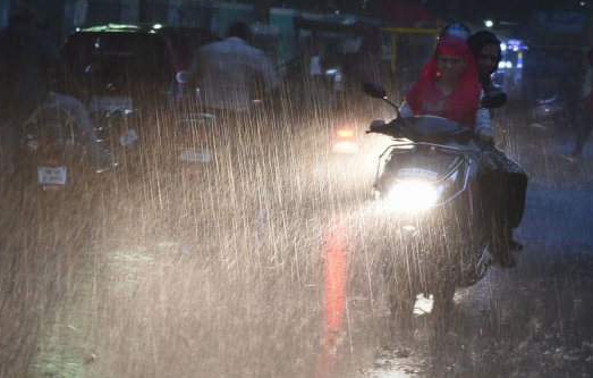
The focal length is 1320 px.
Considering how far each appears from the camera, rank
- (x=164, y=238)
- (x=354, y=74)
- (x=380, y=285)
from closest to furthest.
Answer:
(x=380, y=285)
(x=164, y=238)
(x=354, y=74)

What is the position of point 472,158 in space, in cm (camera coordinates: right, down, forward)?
(108, -19, 810)

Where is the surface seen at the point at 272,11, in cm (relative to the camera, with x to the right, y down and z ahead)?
(-67, -500, 3722)

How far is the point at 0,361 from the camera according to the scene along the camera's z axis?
20.8 feet

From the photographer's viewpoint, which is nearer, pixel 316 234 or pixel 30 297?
pixel 30 297

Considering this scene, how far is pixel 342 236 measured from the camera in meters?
11.4

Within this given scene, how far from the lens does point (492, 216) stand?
334 inches

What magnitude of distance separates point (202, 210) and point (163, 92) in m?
1.70

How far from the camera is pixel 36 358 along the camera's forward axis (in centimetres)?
650

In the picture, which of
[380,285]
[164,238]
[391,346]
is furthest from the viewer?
[164,238]

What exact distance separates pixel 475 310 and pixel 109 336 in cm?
255

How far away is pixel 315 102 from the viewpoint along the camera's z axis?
16829mm

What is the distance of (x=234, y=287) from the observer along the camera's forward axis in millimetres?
8677

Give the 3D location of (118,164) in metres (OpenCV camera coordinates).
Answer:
(-1.67, -0.23, 12.39)

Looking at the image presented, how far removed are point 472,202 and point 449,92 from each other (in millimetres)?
870

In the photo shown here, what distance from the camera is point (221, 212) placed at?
40.7ft

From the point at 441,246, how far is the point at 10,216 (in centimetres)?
497

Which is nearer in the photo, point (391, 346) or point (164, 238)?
point (391, 346)

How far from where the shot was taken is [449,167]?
7851 mm

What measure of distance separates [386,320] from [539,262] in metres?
3.21

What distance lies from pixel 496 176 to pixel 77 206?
191 inches

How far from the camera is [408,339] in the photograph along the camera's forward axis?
7.42 metres

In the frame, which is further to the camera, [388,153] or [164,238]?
[164,238]
